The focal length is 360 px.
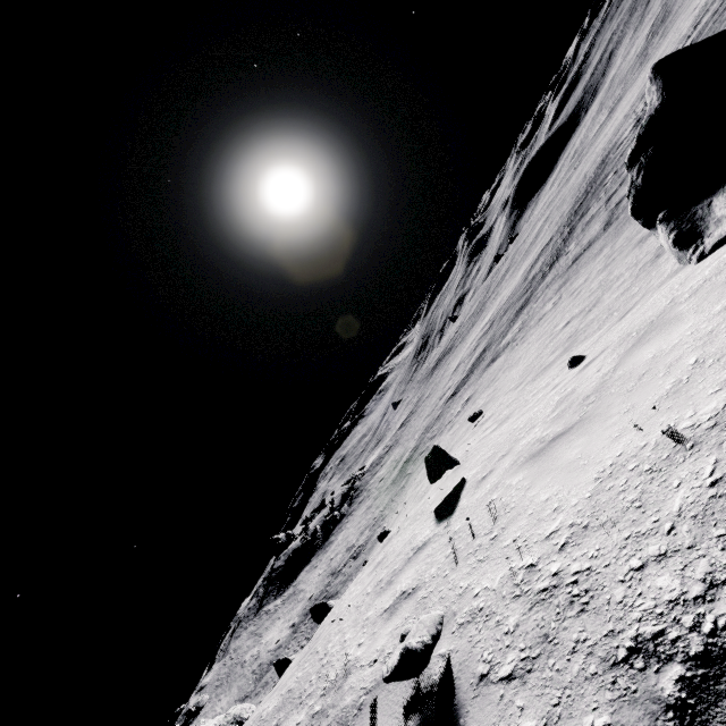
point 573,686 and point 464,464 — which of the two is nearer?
point 573,686

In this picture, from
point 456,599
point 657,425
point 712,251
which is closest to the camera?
point 657,425

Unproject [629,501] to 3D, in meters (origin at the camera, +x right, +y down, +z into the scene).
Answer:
(1.65, 0.86, 2.25)

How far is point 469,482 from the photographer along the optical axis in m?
5.83

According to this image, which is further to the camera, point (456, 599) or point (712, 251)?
point (712, 251)

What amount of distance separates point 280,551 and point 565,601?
52.6 m

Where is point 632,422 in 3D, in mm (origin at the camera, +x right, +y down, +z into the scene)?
(2258, 499, 3043)

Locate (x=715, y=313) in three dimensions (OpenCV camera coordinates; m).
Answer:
(3.21, -0.45, 3.31)

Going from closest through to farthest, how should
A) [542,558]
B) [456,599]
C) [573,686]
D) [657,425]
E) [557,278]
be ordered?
[573,686], [542,558], [657,425], [456,599], [557,278]

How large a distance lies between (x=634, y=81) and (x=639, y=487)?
126 ft

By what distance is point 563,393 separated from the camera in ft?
17.6

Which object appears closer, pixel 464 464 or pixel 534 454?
pixel 534 454

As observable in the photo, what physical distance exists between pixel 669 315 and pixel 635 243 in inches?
299

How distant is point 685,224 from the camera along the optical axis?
5.52 meters

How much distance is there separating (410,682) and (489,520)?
171 centimetres

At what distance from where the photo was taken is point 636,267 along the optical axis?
8.62m

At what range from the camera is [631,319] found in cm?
575

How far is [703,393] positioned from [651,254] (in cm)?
762

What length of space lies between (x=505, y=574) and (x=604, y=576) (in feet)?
3.04

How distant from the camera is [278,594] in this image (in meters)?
34.9

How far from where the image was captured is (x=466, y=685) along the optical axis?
85.5 inches

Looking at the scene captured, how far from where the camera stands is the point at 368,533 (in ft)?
73.9

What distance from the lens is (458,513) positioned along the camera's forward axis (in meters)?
4.94
